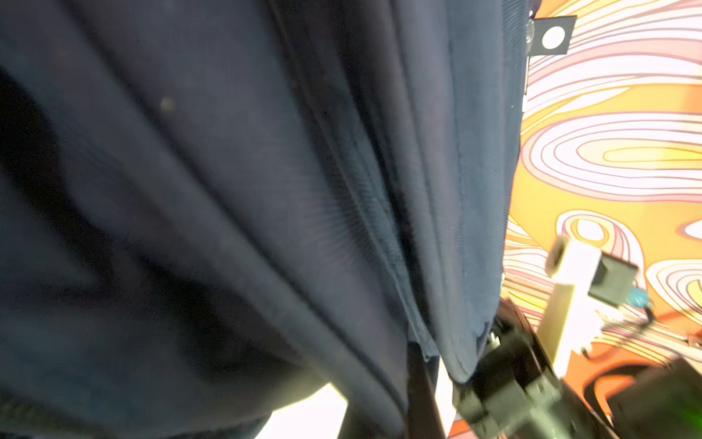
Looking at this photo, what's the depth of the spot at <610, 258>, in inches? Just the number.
7.4
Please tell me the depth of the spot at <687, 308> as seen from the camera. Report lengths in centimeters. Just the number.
60.0
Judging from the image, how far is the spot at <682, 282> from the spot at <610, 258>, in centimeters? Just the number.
64.9
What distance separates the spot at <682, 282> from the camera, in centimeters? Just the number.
56.7
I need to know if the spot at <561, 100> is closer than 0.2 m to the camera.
No.
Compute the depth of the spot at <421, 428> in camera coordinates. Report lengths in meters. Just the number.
0.063
